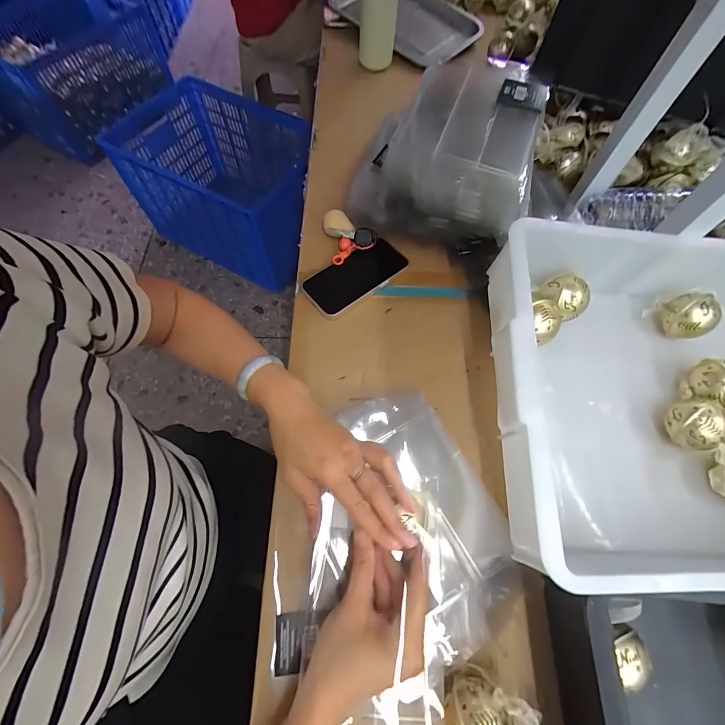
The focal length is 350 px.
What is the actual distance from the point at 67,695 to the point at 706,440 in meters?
0.560

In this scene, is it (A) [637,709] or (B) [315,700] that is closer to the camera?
(B) [315,700]

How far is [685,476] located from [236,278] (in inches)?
55.40

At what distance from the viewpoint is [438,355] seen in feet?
1.473

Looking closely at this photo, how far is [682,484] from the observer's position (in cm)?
37.8

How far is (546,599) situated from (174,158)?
1.800 metres

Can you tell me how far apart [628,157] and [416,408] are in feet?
1.507

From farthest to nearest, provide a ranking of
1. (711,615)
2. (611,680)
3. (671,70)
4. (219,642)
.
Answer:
(219,642) > (671,70) > (711,615) > (611,680)

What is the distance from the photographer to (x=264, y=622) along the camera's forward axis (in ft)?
1.122

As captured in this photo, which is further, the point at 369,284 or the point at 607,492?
the point at 369,284

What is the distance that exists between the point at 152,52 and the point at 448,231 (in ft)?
6.750

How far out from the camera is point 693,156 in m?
0.511

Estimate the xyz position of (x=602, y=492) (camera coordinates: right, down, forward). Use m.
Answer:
(0.250, 0.135, 0.363)

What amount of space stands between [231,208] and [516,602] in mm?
1123

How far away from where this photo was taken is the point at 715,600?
0.252 m

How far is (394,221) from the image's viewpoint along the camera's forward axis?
0.472 m

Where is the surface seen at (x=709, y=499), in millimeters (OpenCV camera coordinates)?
(369, 145, 370)

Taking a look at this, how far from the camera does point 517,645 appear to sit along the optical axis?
32.3 centimetres

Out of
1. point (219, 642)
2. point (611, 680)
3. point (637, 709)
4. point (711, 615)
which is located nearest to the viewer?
point (611, 680)

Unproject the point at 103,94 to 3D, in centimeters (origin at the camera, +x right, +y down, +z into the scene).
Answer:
(-115.1, -119.2, 154.6)

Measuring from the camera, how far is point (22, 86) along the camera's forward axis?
55.85 inches

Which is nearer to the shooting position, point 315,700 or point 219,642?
point 315,700

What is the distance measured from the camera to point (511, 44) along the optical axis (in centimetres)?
75.7
